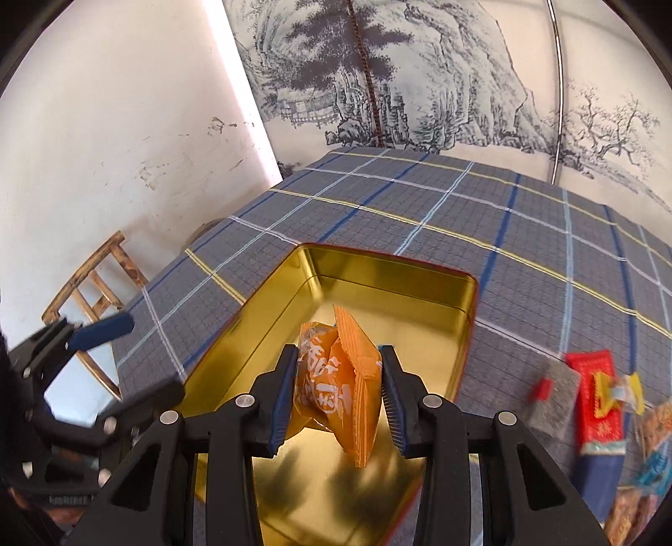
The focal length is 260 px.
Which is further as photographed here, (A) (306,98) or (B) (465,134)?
(A) (306,98)

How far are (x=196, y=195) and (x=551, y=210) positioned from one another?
3.522 feet

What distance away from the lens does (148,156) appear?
642 mm

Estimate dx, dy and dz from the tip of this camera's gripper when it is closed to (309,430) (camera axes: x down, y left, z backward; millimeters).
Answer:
(76, 22, -46)

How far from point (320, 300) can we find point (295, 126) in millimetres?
784

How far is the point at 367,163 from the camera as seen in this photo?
0.520 metres

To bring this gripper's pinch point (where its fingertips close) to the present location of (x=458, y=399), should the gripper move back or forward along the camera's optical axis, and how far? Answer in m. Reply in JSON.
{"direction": "forward", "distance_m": 0.039}

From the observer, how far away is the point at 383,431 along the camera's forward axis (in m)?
0.165

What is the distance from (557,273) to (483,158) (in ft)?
1.464

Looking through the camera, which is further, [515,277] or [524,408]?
[515,277]

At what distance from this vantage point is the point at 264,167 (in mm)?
1020

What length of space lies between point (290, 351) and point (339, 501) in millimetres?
127

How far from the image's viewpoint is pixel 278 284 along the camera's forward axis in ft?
0.803

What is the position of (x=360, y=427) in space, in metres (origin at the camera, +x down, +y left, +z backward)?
(0.051, -0.008, -0.083)

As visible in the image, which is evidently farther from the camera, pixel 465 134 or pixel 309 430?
pixel 465 134

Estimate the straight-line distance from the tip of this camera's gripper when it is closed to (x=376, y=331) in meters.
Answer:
0.105

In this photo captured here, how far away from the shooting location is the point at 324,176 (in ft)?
1.657

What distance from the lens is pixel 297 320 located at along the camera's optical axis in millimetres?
258

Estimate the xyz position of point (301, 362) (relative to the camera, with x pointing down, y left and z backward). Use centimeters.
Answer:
(3.3, 1.5, -10.5)

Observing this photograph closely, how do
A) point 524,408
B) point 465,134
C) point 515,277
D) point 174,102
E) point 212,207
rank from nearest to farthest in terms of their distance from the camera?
1. point 524,408
2. point 515,277
3. point 465,134
4. point 174,102
5. point 212,207

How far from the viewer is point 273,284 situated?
23.9 centimetres

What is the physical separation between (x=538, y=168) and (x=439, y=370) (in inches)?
23.39

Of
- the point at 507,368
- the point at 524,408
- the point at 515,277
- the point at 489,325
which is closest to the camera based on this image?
the point at 524,408

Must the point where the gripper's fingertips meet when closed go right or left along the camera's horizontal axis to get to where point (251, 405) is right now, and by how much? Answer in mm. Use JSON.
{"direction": "left", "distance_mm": 29}

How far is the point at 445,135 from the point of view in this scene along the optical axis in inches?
21.38

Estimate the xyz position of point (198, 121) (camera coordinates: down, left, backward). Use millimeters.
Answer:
(-610, 520, -721)

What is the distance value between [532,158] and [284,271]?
627 mm
